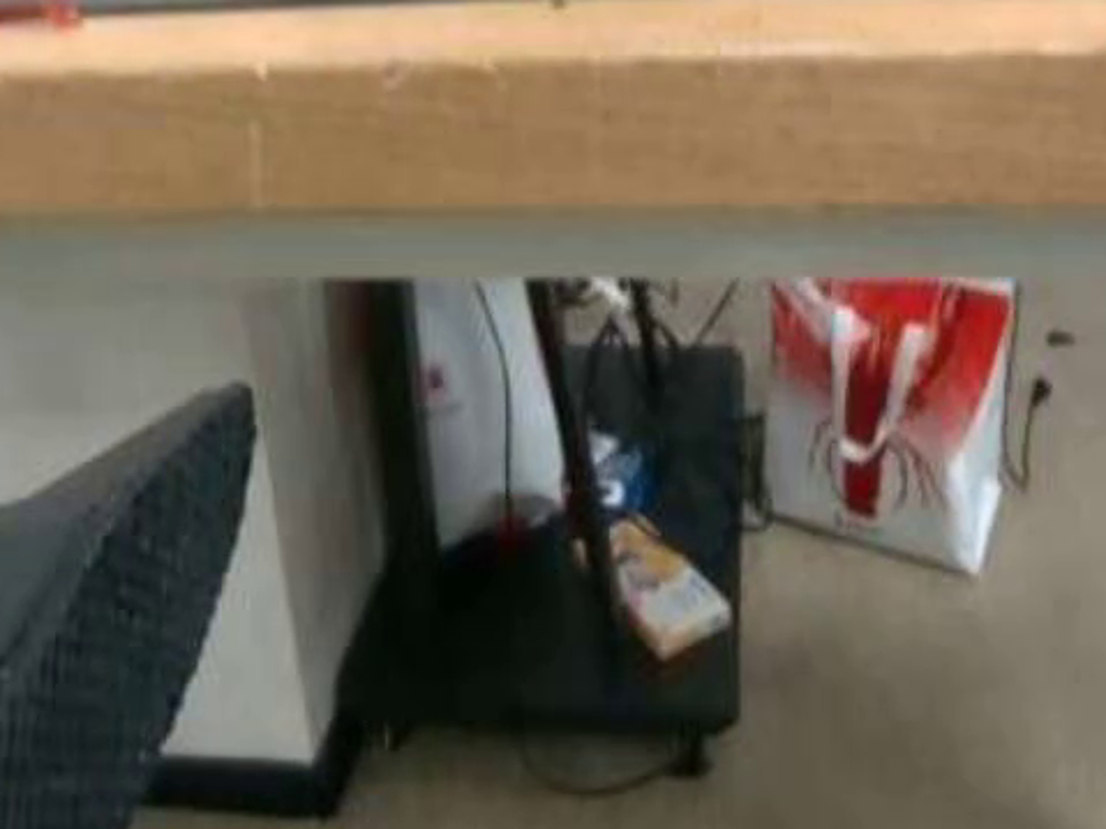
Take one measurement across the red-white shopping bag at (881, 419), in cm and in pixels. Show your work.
True size ≈ 27.7 cm
Edges: (767, 410), (1002, 429)
Size in pixels = √((1002 - 767)² + (429 - 410)²) = 236 px
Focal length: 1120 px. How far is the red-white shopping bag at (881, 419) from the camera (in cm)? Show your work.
Distance = focal length × true size / size in pixels = 1120 × 27.7 / 236 = 131.5 cm
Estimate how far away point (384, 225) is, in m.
0.187
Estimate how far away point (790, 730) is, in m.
1.154
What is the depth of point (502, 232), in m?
0.183
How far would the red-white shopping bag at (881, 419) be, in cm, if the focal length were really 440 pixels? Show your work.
Distance = focal length × true size / size in pixels = 440 × 27.7 / 236 = 51.6 cm
